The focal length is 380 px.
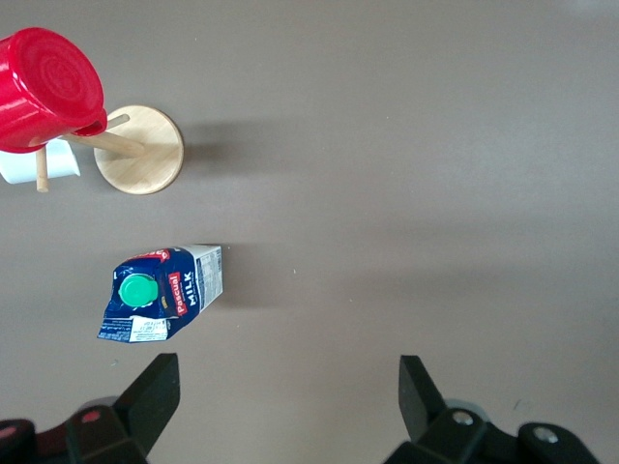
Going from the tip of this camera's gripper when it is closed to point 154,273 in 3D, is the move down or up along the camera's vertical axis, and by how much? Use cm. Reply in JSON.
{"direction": "up", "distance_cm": 2.6}

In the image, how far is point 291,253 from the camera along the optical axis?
1.828 ft

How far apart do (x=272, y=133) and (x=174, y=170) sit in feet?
0.491

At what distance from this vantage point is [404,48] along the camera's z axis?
0.528 metres

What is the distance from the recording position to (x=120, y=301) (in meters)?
0.363

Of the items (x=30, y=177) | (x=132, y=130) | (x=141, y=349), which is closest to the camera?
(x=30, y=177)

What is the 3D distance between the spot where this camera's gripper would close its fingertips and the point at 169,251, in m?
0.282

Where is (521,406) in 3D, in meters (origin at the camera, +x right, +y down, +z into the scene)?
(0.328, 0.267, 0.582)

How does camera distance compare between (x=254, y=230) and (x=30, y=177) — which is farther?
(x=254, y=230)

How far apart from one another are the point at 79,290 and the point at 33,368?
0.148 metres

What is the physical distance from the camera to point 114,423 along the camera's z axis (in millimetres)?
107

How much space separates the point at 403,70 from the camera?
0.531m

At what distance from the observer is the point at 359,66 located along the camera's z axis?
1.741 feet

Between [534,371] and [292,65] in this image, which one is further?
[534,371]

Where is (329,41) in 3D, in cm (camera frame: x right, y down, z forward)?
(2.4, -27.6, 52.7)

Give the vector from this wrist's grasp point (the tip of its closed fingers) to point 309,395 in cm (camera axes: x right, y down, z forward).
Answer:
(0.5, 18.6, 41.6)

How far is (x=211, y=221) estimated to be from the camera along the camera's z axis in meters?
0.553

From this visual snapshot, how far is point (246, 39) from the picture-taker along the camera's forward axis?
527 millimetres

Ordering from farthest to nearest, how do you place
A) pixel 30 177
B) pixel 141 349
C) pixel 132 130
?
pixel 141 349 > pixel 132 130 > pixel 30 177

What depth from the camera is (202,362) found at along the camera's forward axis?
575 millimetres

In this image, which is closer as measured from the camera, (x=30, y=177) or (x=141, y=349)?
(x=30, y=177)

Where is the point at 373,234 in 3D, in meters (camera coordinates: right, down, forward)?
(0.090, -0.003, 0.554)

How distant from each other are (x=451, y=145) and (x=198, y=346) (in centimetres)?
48.2

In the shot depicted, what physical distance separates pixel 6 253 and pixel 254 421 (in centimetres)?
45.5

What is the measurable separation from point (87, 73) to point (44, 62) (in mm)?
30

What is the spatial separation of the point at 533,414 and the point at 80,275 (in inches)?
28.77

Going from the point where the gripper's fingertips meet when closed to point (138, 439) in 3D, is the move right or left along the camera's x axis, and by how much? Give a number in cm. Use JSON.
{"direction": "left", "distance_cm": 4.5}
